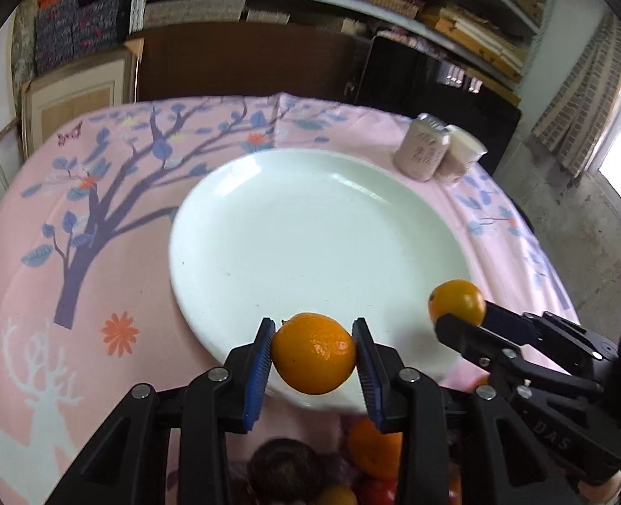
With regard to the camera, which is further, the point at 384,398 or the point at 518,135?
the point at 518,135

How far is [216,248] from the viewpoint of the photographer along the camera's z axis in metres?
0.196

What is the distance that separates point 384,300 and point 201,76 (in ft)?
3.283

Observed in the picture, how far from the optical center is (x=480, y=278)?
25.8cm

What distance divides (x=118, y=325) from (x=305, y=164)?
0.233 metres

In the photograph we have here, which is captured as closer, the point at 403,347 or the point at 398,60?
the point at 403,347

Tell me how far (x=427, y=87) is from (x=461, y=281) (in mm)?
1066

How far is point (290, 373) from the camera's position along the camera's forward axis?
0.312 feet

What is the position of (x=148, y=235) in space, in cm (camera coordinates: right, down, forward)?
(-14.1, -1.6, 19.5)

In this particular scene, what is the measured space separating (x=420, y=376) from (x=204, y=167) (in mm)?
280

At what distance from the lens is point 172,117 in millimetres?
324

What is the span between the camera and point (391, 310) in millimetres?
201

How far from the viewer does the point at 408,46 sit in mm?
717

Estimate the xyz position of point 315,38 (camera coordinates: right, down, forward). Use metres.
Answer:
(0.015, -0.805, 0.740)

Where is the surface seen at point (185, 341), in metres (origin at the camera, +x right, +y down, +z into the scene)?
(-0.085, 0.059, 0.155)

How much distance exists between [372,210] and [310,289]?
122mm

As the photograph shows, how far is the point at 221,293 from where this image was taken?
174 millimetres

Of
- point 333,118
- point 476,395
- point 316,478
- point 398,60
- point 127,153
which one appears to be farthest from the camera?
point 398,60

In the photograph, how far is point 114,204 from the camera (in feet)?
0.682

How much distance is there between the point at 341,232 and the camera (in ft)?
0.798

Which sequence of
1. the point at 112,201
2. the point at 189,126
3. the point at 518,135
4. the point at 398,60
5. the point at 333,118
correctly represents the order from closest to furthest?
the point at 112,201 < the point at 189,126 < the point at 333,118 < the point at 398,60 < the point at 518,135

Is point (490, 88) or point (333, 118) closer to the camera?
point (333, 118)

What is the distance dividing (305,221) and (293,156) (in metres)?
0.078
